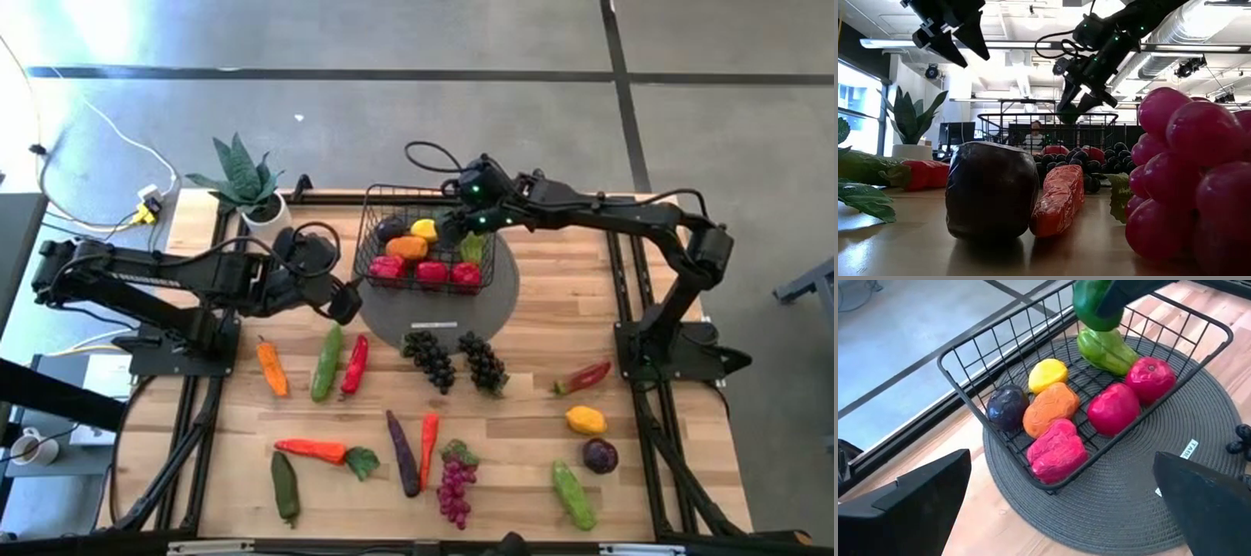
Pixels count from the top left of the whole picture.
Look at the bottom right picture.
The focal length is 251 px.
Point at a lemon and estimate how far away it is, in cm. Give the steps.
Position in the image: (1049, 375)
Edge pixels: (1028, 382), (1065, 366)
Apparent span = √((1065 − 1028)² + (382 − 366)²) = 40 px
Real span ≈ 6.2 cm
Distance from the camera = focal length × real span ÷ apparent span = 251 × 6.2 ÷ 40 = 38.9 cm
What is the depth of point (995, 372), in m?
0.431
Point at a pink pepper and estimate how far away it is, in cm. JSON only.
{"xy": [1057, 449], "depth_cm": 29.2}
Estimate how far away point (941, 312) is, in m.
2.054
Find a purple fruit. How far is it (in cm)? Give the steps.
Position in the image: (1006, 404)
Edge pixels: (999, 429), (1014, 384)
Apparent span = √((1014 − 999)² + (429 − 384)²) = 47 px
Real span ≈ 6.4 cm
Distance from the camera = focal length × real span ÷ apparent span = 251 × 6.4 ÷ 47 = 34.2 cm
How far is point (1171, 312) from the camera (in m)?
0.489
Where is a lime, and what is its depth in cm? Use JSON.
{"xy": [1096, 300], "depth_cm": 24.7}
